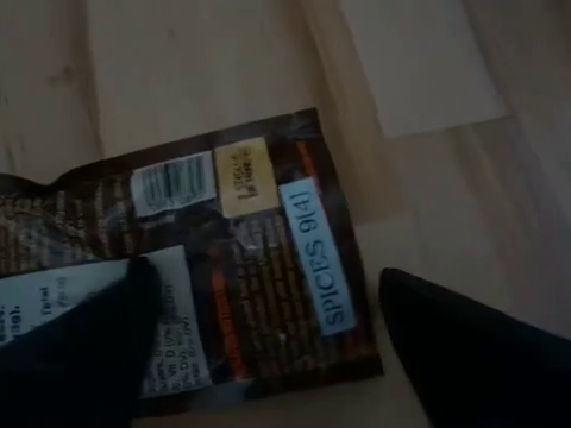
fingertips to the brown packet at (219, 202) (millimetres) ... 27
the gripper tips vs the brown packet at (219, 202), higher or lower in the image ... lower
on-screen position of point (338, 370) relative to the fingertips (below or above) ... below
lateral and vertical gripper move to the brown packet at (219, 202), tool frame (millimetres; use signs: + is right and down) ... [-16, -21]
